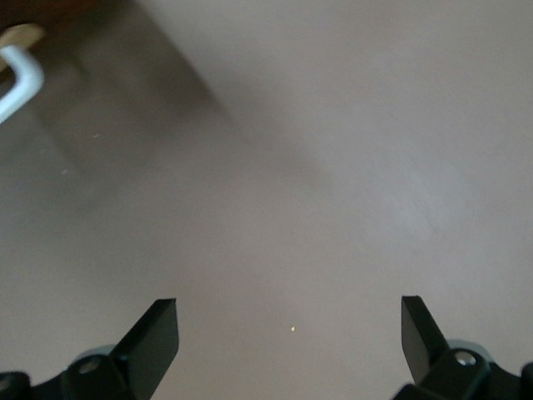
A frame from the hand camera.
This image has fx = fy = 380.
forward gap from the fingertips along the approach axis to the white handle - 18.7 cm
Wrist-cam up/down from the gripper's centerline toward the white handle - up
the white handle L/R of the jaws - left
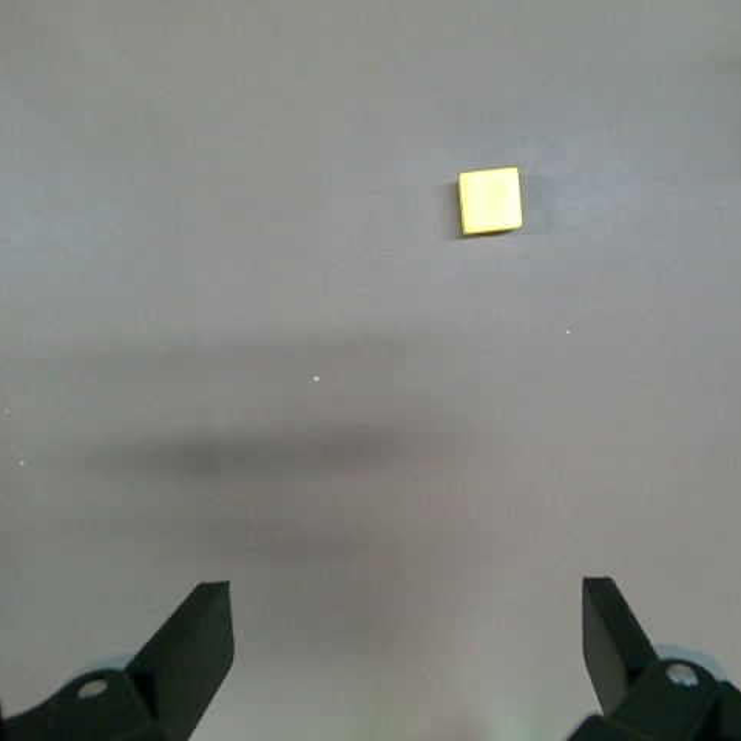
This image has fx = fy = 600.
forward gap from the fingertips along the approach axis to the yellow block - 35.8 cm
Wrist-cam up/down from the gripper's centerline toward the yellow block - up
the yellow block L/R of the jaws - right
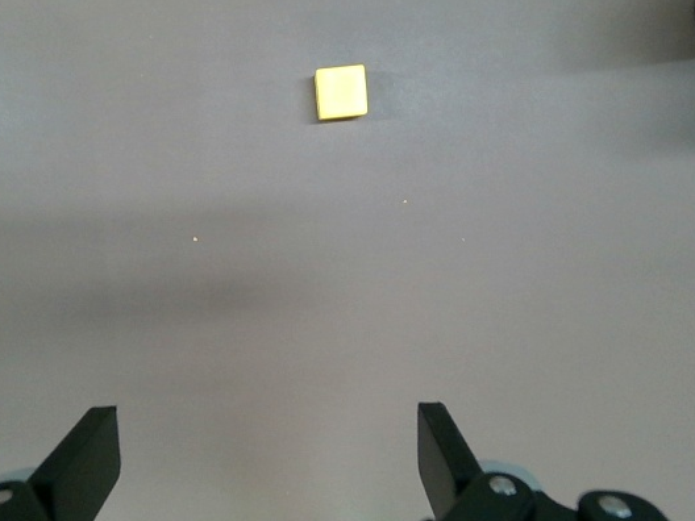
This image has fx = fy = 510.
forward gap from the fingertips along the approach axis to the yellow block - 37.2 cm
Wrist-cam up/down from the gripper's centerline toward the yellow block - up
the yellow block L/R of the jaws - right
